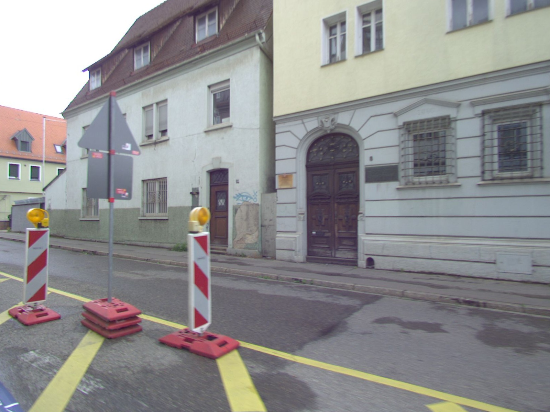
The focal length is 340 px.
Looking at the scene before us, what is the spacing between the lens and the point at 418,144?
868 centimetres

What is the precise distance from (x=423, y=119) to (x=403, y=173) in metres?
1.34

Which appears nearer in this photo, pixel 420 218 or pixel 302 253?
pixel 420 218

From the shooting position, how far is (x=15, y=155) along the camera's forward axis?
32.4 meters

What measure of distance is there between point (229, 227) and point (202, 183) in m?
2.05

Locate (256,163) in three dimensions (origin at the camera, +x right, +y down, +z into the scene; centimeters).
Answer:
(-61, -135, 1119)

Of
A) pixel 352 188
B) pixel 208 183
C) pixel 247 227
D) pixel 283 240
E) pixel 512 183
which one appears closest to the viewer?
pixel 512 183

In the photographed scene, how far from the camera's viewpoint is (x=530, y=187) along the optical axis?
292 inches

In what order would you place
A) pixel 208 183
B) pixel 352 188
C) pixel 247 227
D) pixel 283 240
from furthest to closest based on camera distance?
pixel 208 183
pixel 247 227
pixel 283 240
pixel 352 188

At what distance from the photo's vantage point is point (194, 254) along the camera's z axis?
11.6 m

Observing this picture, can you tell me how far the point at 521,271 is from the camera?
24.1 feet

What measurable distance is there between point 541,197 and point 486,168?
1.14 m

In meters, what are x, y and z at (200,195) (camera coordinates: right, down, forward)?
(-2.76, -0.38, 12.59)

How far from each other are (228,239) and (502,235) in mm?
7888

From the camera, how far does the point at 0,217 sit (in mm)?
31333

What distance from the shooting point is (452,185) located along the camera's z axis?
815 centimetres

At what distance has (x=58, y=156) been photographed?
36079 millimetres

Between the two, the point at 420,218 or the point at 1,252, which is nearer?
the point at 420,218

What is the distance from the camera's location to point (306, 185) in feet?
34.4

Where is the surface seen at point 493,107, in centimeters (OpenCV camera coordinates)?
(484, -214, 791)

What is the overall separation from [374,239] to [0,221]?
36340 millimetres

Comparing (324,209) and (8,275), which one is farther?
(324,209)

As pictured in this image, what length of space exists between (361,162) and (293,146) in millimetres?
2130
